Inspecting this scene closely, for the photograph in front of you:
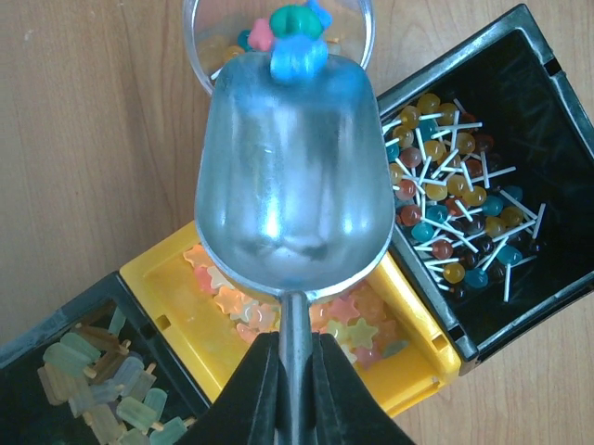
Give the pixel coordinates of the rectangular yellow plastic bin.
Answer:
(422,348)

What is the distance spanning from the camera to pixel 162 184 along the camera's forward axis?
25.6 centimetres

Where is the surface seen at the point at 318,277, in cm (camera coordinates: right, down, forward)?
(0.7, 1.4, 9.4)

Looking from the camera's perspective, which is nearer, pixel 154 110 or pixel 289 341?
pixel 289 341

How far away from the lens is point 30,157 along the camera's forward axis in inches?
9.94

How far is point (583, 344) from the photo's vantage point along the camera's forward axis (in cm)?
27.2

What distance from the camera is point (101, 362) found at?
25.3 cm

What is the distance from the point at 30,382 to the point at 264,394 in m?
0.252

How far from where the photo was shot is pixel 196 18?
0.522 ft

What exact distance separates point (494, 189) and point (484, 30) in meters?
0.111

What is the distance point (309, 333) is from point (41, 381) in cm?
24.7

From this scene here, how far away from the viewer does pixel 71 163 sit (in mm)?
254

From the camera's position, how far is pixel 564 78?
17.8 centimetres

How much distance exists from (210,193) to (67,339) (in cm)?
21.8

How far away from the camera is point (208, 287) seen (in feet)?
0.808

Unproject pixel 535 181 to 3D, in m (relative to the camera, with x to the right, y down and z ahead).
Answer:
(0.158, -0.028, 0.234)

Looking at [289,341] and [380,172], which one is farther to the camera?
[380,172]

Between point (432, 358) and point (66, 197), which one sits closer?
point (432, 358)
